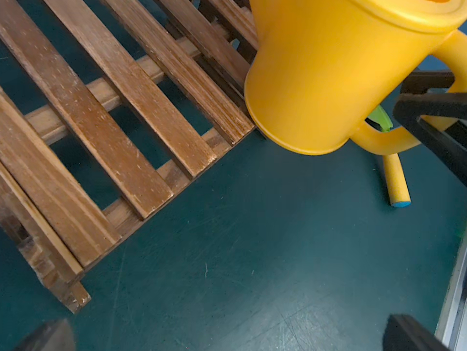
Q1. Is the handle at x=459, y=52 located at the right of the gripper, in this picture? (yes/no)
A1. Yes.

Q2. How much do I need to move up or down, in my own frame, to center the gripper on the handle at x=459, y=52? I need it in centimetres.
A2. Up 4.2 cm.

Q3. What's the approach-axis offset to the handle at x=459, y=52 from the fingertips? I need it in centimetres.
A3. About 11.2 cm.

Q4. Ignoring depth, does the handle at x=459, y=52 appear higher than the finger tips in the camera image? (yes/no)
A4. Yes.

